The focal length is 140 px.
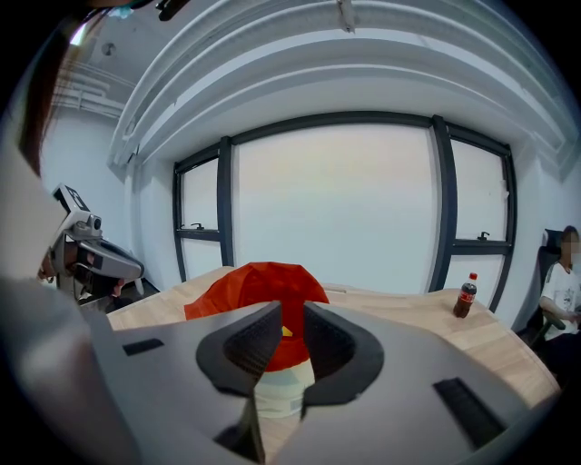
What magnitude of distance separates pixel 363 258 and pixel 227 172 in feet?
4.218

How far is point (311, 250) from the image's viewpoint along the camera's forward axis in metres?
0.970

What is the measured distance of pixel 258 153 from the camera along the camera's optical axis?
40.45 inches

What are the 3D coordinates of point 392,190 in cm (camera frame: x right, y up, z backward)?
(64.2, 28.0, -74.5)

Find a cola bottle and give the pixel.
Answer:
(466, 297)

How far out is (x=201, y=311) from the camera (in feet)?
0.465

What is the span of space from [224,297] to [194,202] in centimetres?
157.0

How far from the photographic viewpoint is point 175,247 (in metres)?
1.471

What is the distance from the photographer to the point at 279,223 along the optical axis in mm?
1032

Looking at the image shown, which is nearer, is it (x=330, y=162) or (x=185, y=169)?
(x=330, y=162)

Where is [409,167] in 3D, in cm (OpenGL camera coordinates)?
(76.7, 43.4, -68.3)

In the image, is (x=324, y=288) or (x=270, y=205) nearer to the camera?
(x=324, y=288)

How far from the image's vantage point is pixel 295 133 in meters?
0.906

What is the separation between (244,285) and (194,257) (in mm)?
1622

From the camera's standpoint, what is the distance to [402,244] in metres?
0.760

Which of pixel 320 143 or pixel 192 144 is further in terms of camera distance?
pixel 192 144

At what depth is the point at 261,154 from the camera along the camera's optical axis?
40.10 inches

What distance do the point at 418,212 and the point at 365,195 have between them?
14.87 inches
